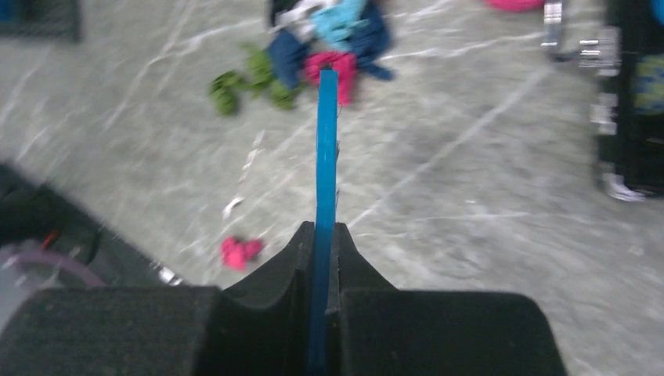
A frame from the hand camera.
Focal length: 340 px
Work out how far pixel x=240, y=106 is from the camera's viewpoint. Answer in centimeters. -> 35.6 cm.
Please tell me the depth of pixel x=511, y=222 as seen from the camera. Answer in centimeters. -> 29.2 cm.
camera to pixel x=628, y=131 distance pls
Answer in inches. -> 8.9 in.
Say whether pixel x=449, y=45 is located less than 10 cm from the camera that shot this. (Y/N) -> N.
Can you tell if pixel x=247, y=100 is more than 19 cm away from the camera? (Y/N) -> Y.
